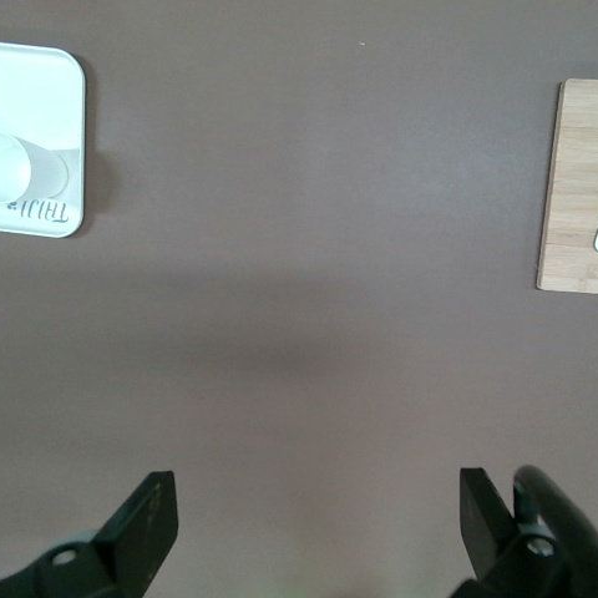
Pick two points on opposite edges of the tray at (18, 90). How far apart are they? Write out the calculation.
Physical size ≈ 22.0 cm
Edges: (16, 45), (16, 232)
Apparent size = 232 - 45 = 187 px
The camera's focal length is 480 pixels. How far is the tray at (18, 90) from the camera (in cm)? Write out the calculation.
Depth = focal length × physical size / apparent size = 480 × 22.0 / 187 = 56.5 cm
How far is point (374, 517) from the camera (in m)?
0.65
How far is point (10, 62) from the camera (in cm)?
57.0
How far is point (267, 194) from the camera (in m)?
0.58
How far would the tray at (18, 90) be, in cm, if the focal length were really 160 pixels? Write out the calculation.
Depth = focal length × physical size / apparent size = 160 × 22.0 / 187 = 18.8 cm
